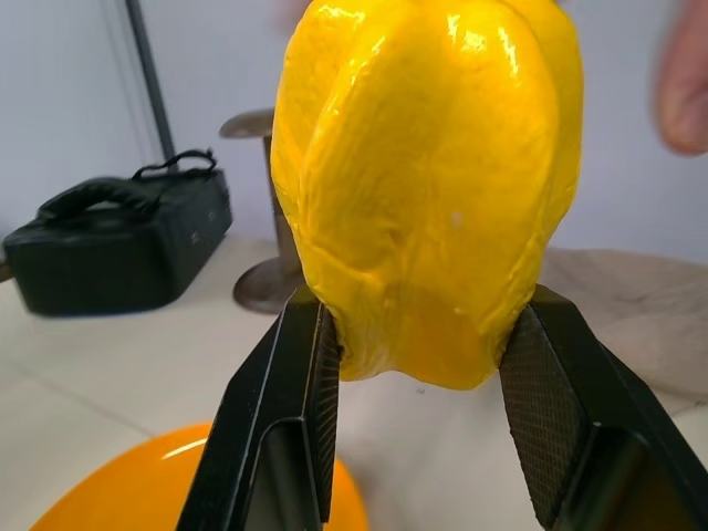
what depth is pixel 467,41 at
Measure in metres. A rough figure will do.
roughly 0.06 m
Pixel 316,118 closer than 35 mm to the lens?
no
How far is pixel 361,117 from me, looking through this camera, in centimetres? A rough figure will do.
roughly 6 cm
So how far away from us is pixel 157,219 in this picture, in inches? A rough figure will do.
roughly 20 in
